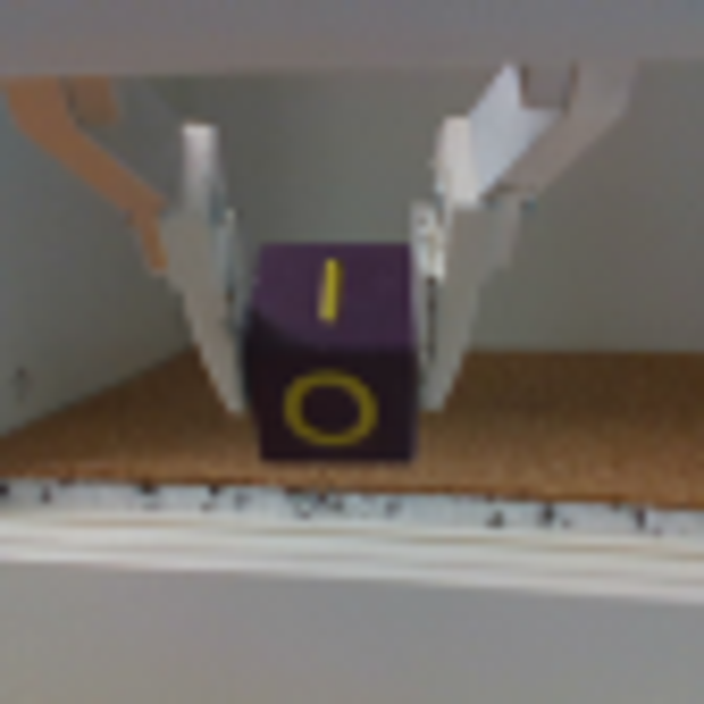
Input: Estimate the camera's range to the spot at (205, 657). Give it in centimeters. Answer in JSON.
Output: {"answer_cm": 30.9}
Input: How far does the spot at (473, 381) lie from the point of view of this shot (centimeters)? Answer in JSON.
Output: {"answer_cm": 51.5}
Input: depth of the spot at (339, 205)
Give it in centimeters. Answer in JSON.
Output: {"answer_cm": 63.7}
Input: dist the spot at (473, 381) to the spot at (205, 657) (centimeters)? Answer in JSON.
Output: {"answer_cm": 25.5}
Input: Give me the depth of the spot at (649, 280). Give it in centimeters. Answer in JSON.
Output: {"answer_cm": 62.2}
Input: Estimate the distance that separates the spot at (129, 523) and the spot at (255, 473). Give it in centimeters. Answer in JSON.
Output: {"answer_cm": 5.1}
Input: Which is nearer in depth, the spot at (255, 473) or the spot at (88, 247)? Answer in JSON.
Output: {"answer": "spot at (255, 473)"}
